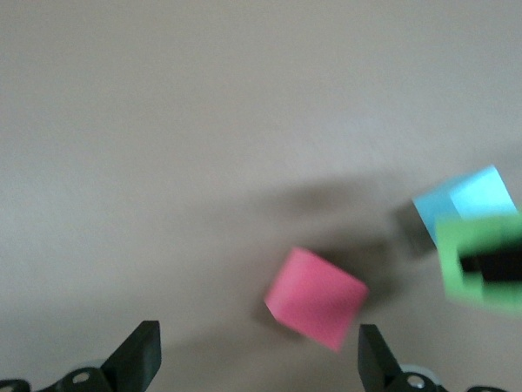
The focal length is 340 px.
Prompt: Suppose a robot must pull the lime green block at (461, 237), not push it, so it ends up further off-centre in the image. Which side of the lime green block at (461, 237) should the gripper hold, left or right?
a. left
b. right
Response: b

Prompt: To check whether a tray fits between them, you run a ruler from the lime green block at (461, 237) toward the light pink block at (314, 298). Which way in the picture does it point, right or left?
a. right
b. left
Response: b

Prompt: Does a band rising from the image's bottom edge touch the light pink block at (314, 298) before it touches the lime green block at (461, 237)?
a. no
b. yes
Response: b

